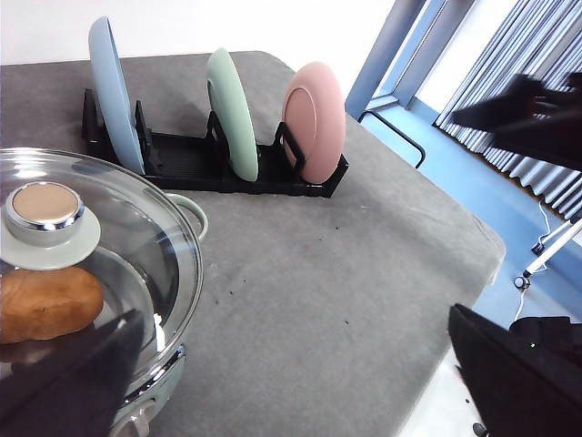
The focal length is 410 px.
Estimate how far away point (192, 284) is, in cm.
36.0
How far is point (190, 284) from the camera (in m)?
0.360
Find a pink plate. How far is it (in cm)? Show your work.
Location: (311, 132)
Endpoints: (310, 63), (318, 183)
Size in the image = √((318 − 310)² + (183 − 63)²) = 120 px
Physical size ≈ 19.4 cm
Depth = focal length × physical size / size in the image = 410 × 19.4 / 120 = 66.3 cm
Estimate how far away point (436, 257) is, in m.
0.775
